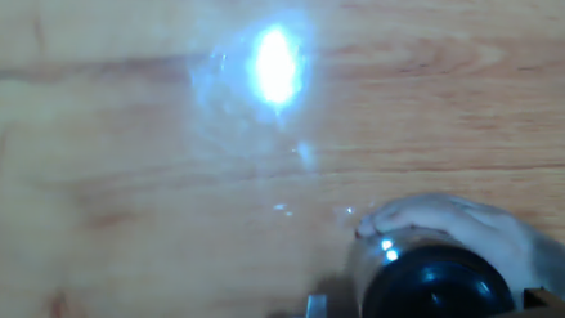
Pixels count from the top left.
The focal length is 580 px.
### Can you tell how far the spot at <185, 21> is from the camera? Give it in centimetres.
35.5cm.

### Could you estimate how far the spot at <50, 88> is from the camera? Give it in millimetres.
357mm.

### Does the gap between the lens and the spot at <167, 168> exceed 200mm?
Yes.

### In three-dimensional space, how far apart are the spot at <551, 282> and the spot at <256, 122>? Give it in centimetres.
18.9cm.

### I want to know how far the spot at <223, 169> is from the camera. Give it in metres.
0.355m.

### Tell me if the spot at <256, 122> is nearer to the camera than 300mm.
No.

